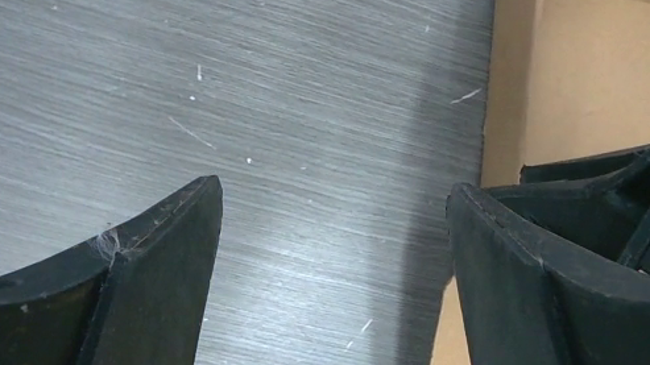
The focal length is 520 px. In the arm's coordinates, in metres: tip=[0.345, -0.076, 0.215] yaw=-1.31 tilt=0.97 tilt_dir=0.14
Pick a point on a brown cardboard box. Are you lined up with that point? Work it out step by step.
Brown cardboard box: at (619, 38)
Going straight down, the gripper lands at: (282, 176)
Error right in the image ≈ 0.253 m
Error up in the image ≈ 0.105 m
Image right, in the arm's axes = (cos(yaw), sin(yaw)) = (cos(-1.31), sin(-1.31)) = (0.258, -0.966)
Image up, in the arm's axes = (-sin(yaw), cos(yaw)) = (0.966, 0.258)
Move = error right × image right + error up × image up = 0.253 × (0.258, -0.966) + 0.105 × (0.966, 0.258) = (0.167, -0.217) m
Target = tip + move = (0.345, -0.076) + (0.167, -0.217) = (0.512, -0.293) m
Length of the move = √(0.167² + (-0.217)²) = 0.274 m
Lined up (within 0.02 m)? 0.274 ≥ 0.02, so no
